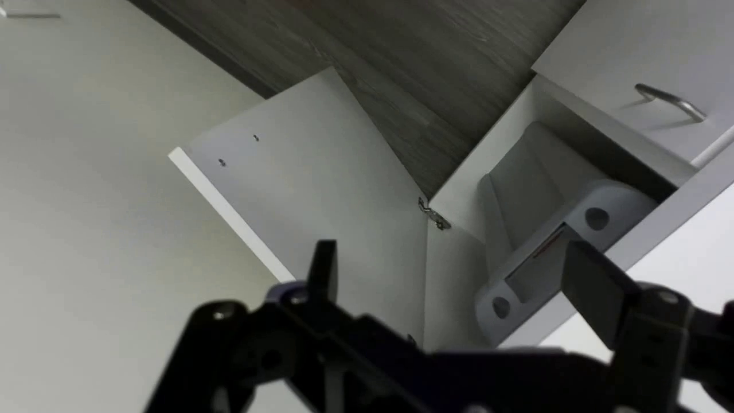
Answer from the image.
<question>Give me the range from the camera to the spot at <252, 265>.</question>
<answer>Roughly 28.0 inches</answer>
<question>Please report the distance between the lens and the spot at <295, 149>.</question>
<answer>Roughly 27.7 inches</answer>
<question>Depth-wise, the spot at <287, 85> or the spot at <30, 340>: which comes first?</question>
<answer>The spot at <30, 340></answer>
<question>Let me know the depth of the spot at <378, 313>.</question>
<answer>Roughly 25.0 inches</answer>
<question>How far from the spot at <252, 265> is the spot at <287, 85>?</question>
<answer>Roughly 31.0 inches</answer>
<question>The spot at <658, 264> and the spot at <567, 163>: how much farther off is the second one?</question>
<answer>Roughly 14.0 inches</answer>
<question>What distance is there between the spot at <30, 340> and the spot at <567, 163>?</question>
<answer>Roughly 30.2 inches</answer>
